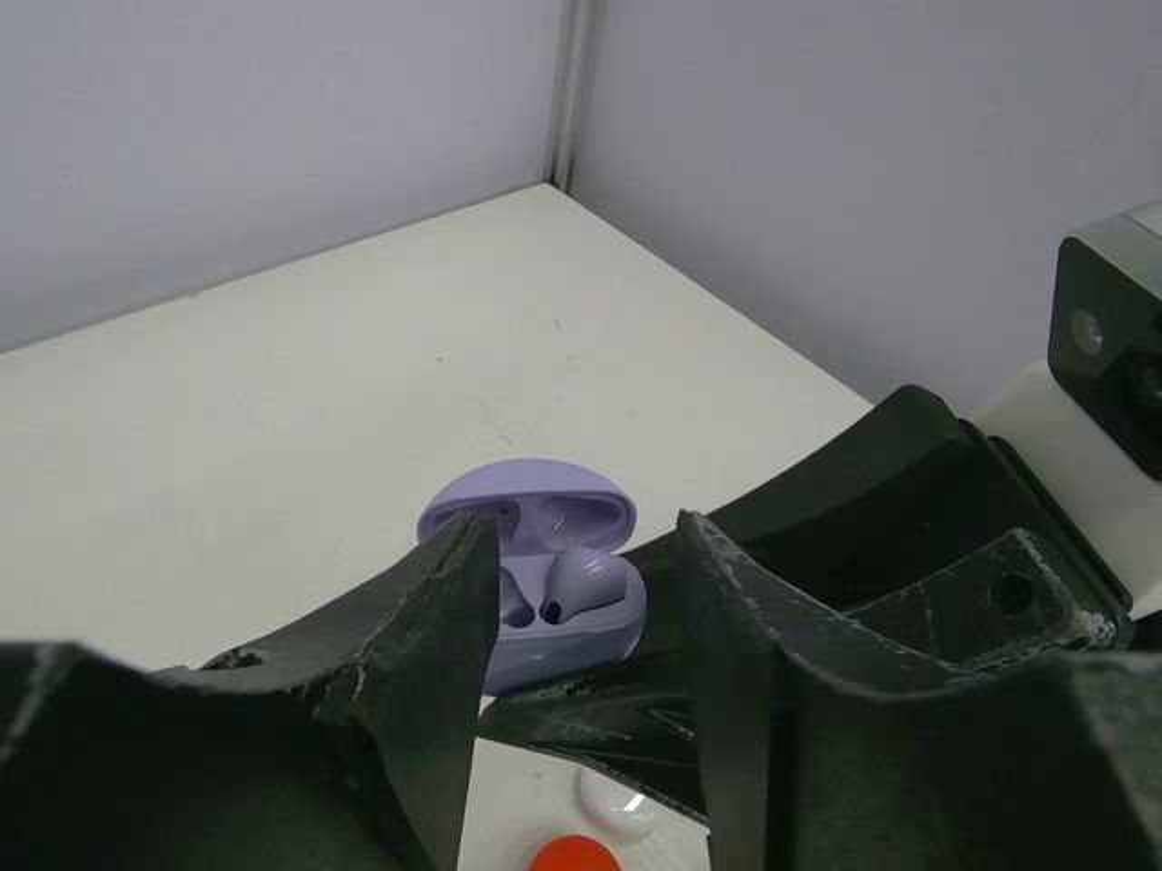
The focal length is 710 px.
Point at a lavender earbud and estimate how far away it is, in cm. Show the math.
Position in the image: (587, 579)
Endpoints: (548, 579), (621, 599)
Span in the image = √((621 − 548)² + (599 − 579)²) = 76 px
True span ≈ 1.6 cm
Distance from the camera = focal length × true span ÷ span in the image = 710 × 1.6 ÷ 76 = 14.9 cm
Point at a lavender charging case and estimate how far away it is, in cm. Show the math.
Position in the image: (551, 507)
Endpoints: (509, 462), (569, 671)
Span in the image = √((569 − 509)² + (671 − 462)²) = 217 px
True span ≈ 4.6 cm
Distance from the camera = focal length × true span ÷ span in the image = 710 × 4.6 ÷ 217 = 15.1 cm
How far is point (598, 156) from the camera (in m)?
0.803
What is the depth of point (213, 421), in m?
0.510
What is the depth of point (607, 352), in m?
0.625
